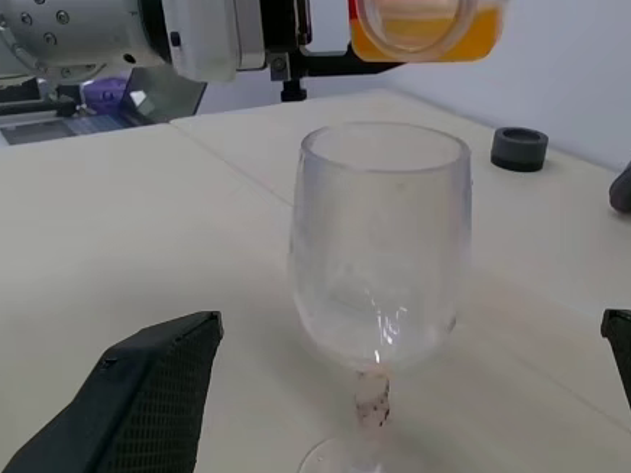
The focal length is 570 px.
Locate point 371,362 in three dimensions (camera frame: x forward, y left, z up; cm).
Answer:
(19.9, -2.0, -4.5)

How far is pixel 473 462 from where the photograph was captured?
280 millimetres

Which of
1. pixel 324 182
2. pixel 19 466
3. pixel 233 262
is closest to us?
pixel 19 466

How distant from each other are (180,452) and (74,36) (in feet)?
0.80

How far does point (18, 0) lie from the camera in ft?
0.87

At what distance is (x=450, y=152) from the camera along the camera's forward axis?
7.71 inches

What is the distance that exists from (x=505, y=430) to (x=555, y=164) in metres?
0.45

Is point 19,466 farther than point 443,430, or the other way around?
point 443,430

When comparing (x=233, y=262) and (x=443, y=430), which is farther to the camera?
(x=233, y=262)

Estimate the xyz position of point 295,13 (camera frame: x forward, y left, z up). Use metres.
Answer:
(0.256, 0.008, 0.097)

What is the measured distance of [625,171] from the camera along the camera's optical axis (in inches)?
20.25

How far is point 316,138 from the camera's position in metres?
0.19

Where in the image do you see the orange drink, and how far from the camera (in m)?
[424, 35], 0.194 m

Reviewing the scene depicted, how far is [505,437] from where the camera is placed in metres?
0.29

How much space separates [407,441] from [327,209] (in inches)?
6.56

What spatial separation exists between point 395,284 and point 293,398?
159 millimetres

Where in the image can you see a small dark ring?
[520, 148]

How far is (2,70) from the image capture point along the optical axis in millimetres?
282

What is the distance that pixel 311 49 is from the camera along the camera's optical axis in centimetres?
27.2
